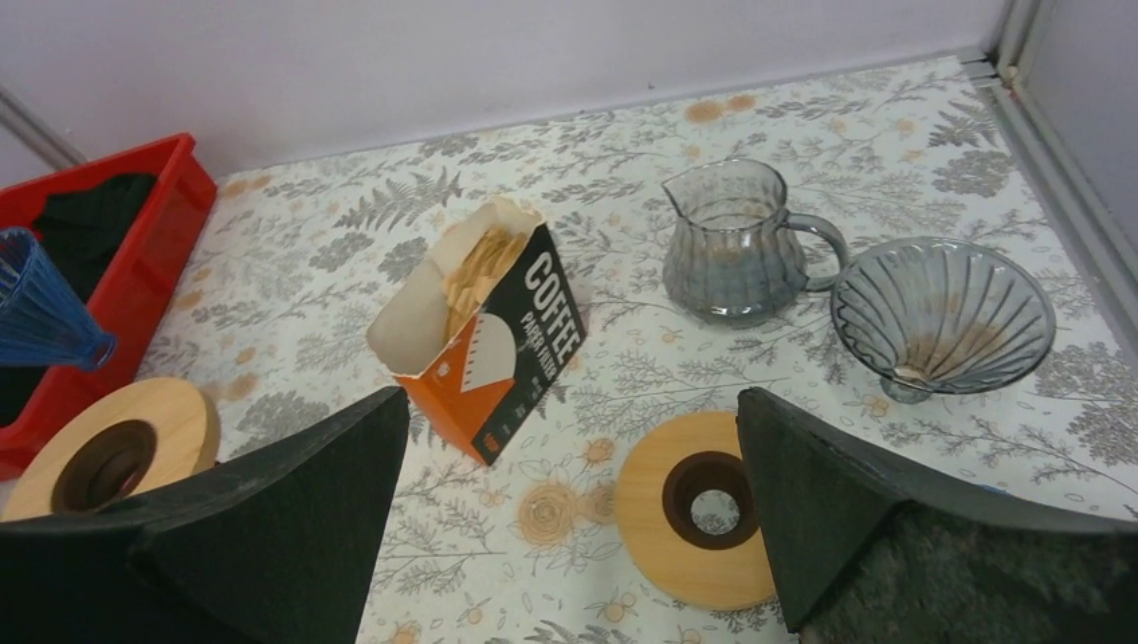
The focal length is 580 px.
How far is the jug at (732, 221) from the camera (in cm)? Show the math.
True size ≈ 11.9 cm
Edge pixels: (705, 165), (777, 310)
Apparent size = √((777 − 705)² + (310 − 165)²) = 162 px
Depth = focal length × true size / apparent size = 580 × 11.9 / 162 = 42.6 cm
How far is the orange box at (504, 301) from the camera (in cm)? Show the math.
True size ≈ 13.5 cm
Edge pixels: (420, 407), (552, 241)
Apparent size = √((552 − 420)² + (407 − 241)²) = 212 px
Depth = focal length × true size / apparent size = 580 × 13.5 / 212 = 36.9 cm
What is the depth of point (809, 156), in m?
0.540
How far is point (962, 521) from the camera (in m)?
0.065
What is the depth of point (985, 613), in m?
0.060
